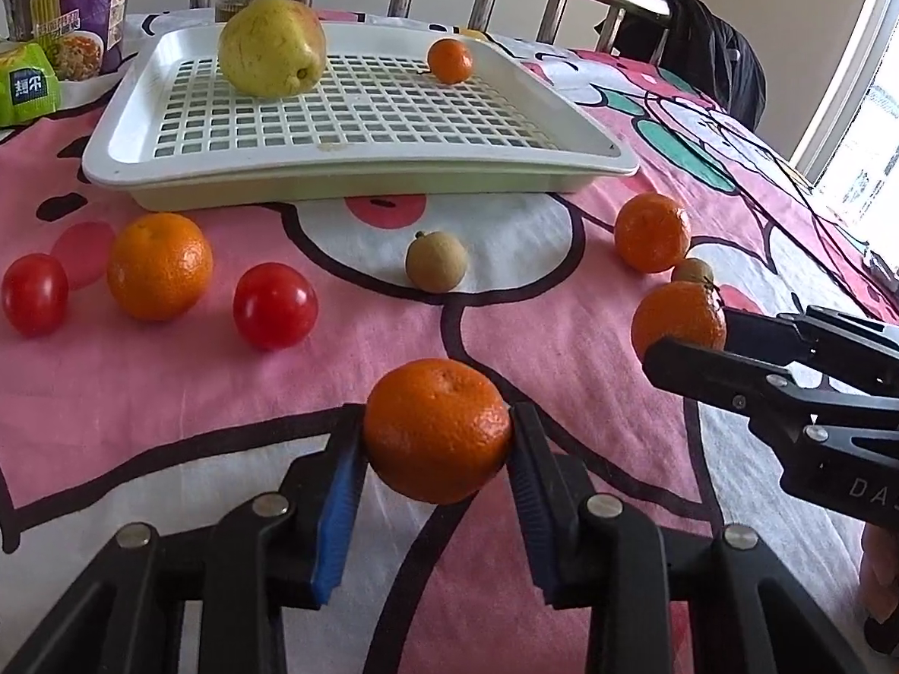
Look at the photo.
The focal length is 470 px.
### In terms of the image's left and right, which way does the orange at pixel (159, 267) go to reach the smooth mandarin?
right

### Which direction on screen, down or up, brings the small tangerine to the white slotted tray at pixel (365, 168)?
down

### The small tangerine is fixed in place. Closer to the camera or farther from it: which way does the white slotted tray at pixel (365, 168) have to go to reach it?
farther

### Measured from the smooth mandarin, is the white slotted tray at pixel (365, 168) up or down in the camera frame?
up

